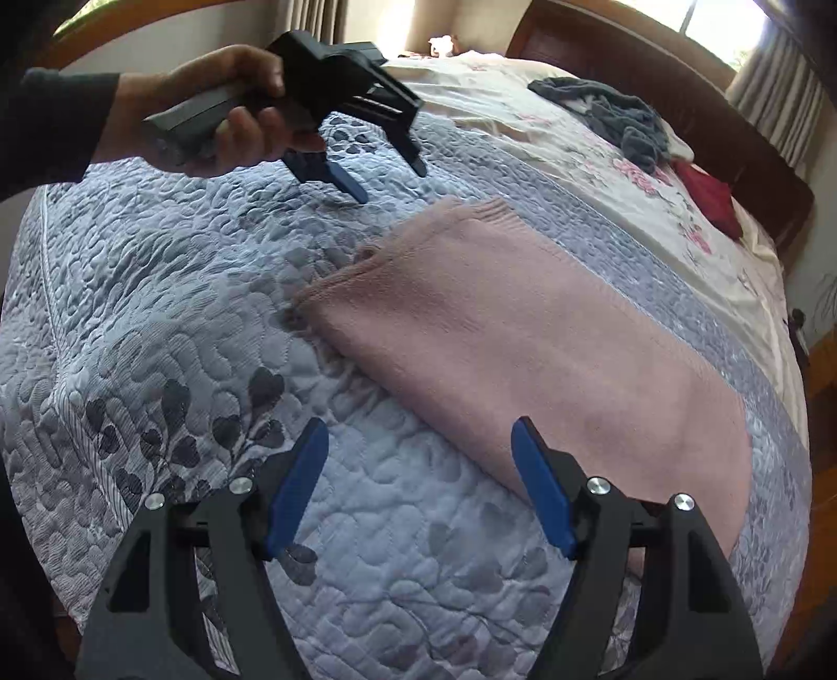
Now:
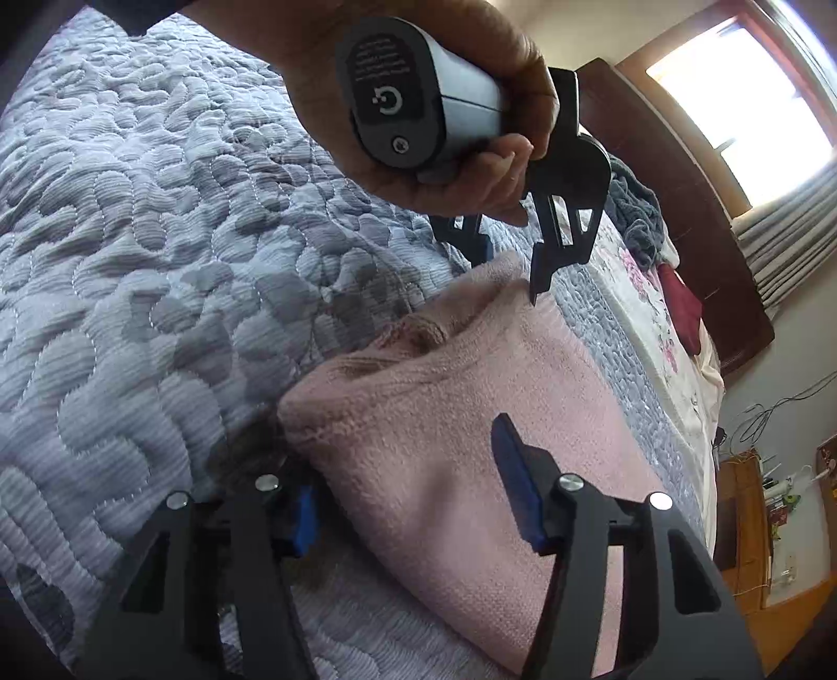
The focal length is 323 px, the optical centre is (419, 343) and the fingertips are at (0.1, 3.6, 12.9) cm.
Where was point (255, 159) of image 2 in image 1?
[269, 204]
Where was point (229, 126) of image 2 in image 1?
[248, 194]
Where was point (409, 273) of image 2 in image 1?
[371, 230]
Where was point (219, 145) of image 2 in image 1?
[247, 205]
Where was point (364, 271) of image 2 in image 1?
[339, 236]
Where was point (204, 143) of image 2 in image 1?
[239, 207]
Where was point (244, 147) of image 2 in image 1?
[261, 201]
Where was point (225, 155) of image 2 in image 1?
[252, 209]
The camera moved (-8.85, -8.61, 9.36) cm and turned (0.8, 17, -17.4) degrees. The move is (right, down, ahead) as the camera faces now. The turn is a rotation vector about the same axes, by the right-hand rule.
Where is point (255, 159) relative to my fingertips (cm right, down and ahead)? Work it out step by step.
In image 1: (269, 204)
Lens distortion: noticeable, but triangulation still works here
Corrected for the turn = (269, 204) rotated by (-0.8, -17, 17.4) degrees = (196, 123)
Shift in x = 196 - 255 = -59 px
Pixels from centre = 196 - 419 = -223 px
Depth = (focal length · move right - pixels from centre · move ahead) / shift = (323 · (-8.85) - (-223) · 9.36) / (-59) = (-2858.55 - (-2087.28)) / (-59) = -771.27 / (-59) = 13.1 cm
Right of the camera ≈ -8.5 cm
Down from the camera ≈ -9.6 cm
From the fingertips = (right, down, depth) - fingertips = (-8.5, -9.6, 13.1) - (0.1, 3.6, 12.9) = (-8.6, -13.2, 0.2) cm
Would the fingertips close on that exact spot? no
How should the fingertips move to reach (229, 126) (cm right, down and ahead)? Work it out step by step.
In image 1: (248, 194)
Lens distortion: too large to triangulate
Estimated depth ≈ 12.9 cm
Right of the camera ≈ -10.9 cm
Down from the camera ≈ -12.5 cm
From the fingertips = (right, down, depth) - fingertips = (-10.9, -12.5, 12.9) - (0.1, 3.6, 12.9) = (-11.0, -16.1, 0.0) cm
Would the fingertips close on that exact spot? no
